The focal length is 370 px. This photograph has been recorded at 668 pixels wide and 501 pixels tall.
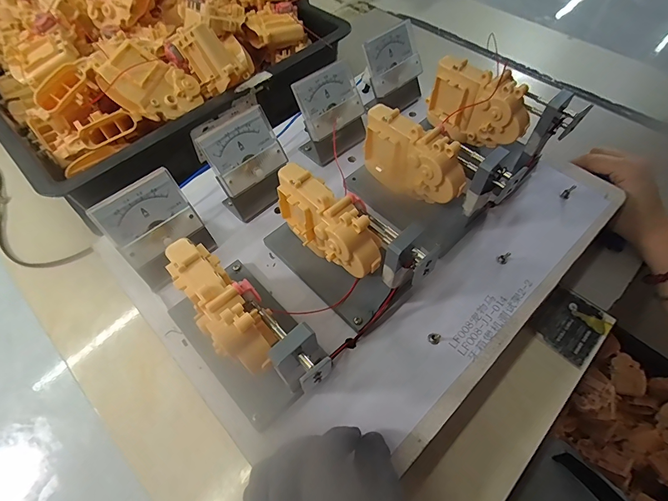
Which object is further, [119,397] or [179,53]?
[179,53]

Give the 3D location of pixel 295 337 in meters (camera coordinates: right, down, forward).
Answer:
(-0.022, 0.051, 0.213)

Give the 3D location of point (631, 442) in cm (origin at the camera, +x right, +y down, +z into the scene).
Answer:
(64.7, 41.9, 80.2)

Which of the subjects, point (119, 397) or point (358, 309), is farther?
point (119, 397)

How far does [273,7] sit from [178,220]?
367 mm

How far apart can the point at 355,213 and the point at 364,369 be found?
4.66 inches

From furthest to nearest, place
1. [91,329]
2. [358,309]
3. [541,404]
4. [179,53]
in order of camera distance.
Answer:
[179,53], [91,329], [541,404], [358,309]

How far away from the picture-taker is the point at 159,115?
1.304 feet

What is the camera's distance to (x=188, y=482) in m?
0.303

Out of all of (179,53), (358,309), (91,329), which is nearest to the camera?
(358,309)

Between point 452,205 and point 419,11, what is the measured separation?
0.519 metres

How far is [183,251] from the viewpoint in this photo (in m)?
0.242

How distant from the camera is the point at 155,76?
0.396 metres

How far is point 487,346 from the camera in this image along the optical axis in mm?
281

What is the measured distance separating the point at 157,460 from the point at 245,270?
178 mm

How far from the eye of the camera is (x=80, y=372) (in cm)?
34.9

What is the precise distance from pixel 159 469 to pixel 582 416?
0.909 metres

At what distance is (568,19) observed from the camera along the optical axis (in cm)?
84.5

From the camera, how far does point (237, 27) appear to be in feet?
1.494

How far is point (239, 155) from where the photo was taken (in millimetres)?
324

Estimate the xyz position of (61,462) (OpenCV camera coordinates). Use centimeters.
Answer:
(-23.1, 18.1, 31.3)

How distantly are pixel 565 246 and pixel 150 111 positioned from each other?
16.92 inches

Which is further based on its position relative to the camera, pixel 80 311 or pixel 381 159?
pixel 80 311
